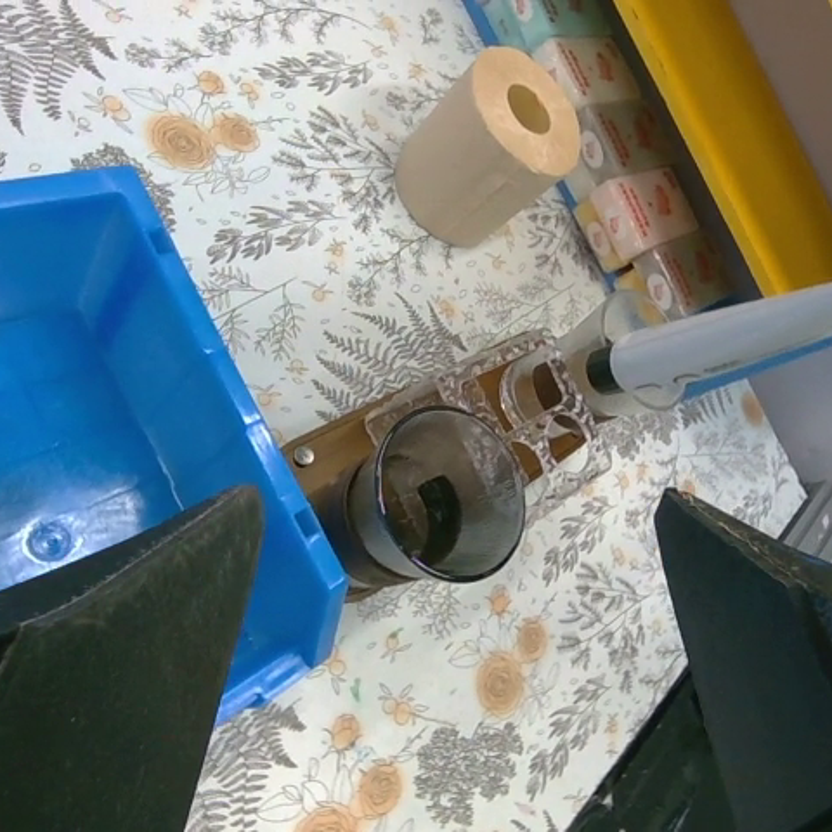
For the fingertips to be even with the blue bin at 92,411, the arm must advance 14.7cm.
